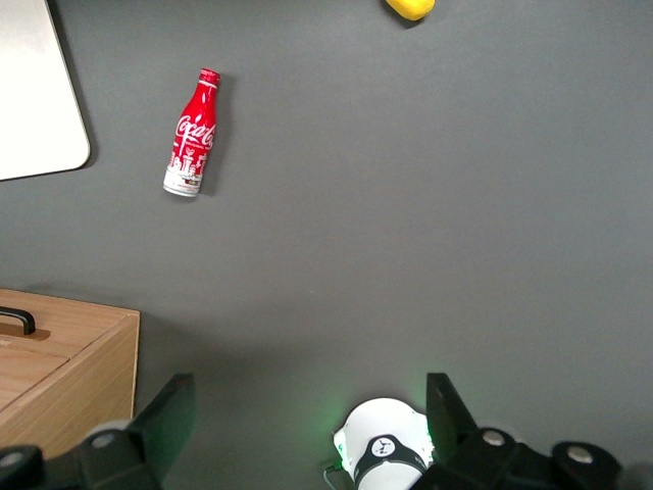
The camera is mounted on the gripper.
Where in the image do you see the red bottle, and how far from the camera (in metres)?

(191, 132), 0.569 metres

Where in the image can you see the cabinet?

(62, 368)

